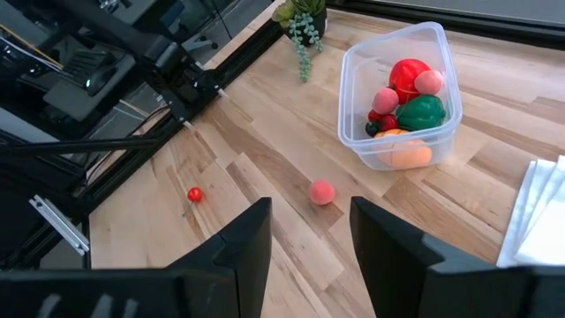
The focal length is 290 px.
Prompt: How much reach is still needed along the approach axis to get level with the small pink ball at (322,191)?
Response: 23.4 cm.

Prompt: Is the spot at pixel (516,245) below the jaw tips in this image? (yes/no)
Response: Yes.

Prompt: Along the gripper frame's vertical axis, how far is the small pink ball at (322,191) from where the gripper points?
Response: Down: 11.1 cm.

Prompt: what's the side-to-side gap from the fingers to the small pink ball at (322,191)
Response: Right: 3.2 cm.

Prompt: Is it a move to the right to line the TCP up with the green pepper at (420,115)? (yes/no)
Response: Yes.

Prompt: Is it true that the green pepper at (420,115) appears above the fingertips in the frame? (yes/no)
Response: Yes.

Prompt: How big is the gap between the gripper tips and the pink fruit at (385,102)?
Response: 29.5 cm.

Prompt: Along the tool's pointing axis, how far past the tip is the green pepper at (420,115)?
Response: 23.5 cm.

